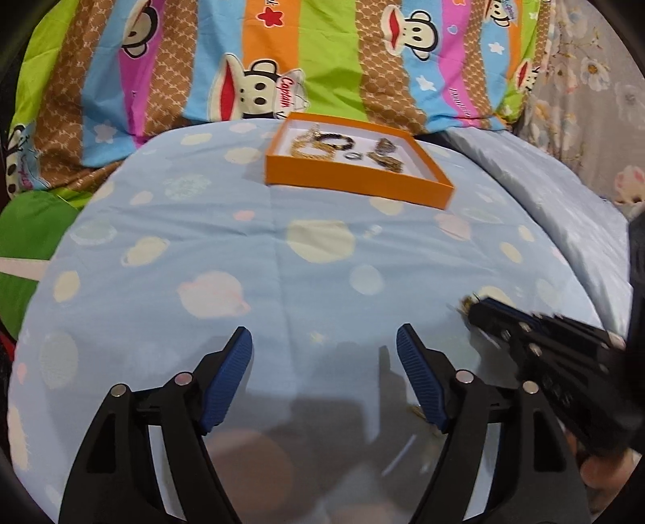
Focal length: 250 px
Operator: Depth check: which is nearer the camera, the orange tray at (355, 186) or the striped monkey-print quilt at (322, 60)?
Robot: the orange tray
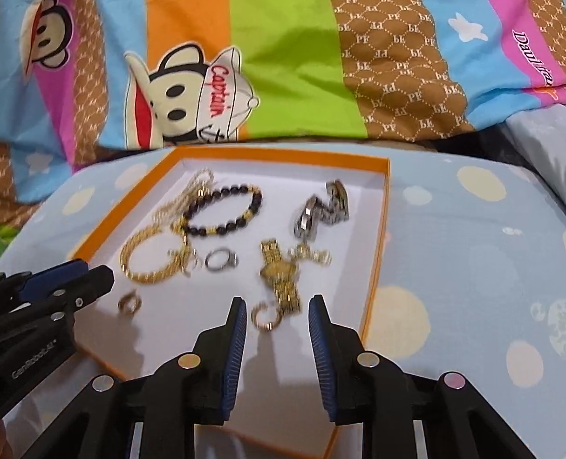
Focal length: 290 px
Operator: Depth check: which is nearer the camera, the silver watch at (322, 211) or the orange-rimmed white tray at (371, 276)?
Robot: the orange-rimmed white tray
